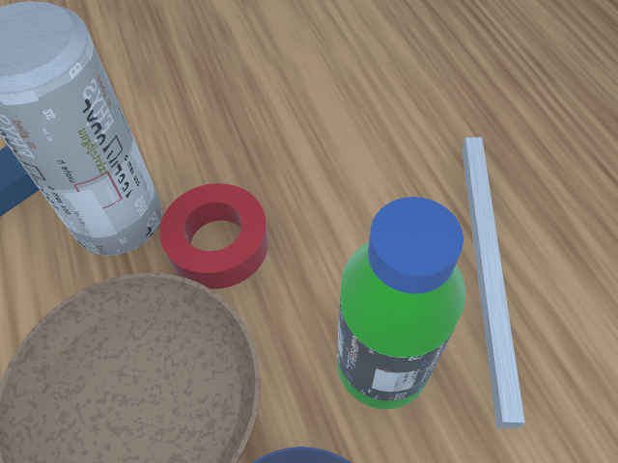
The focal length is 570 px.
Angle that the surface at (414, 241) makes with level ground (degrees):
0
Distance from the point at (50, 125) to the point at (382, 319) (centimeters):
15.6
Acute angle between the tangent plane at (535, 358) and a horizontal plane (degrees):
0
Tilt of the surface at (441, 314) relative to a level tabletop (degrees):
67
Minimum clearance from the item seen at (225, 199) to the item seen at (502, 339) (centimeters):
11.7
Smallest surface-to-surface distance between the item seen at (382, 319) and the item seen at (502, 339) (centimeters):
2.9
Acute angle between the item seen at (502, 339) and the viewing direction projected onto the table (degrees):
5
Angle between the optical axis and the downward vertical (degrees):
32
